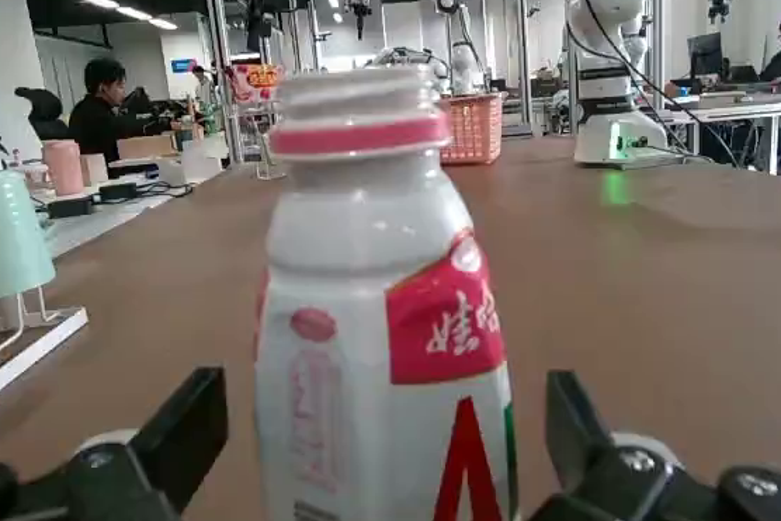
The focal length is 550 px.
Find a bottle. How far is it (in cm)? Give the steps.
Position in the image: (384, 389)
Edges: (259, 307), (492, 295)
Span in the image = √((492 − 259)² + (307 − 295)²) = 233 px
Physical span ≈ 5.5 cm
Distance = focal length × physical span / span in the image = 550 × 5.5 / 233 = 13.0 cm
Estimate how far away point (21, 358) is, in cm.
42.9
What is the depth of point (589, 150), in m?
1.205
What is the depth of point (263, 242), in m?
0.781
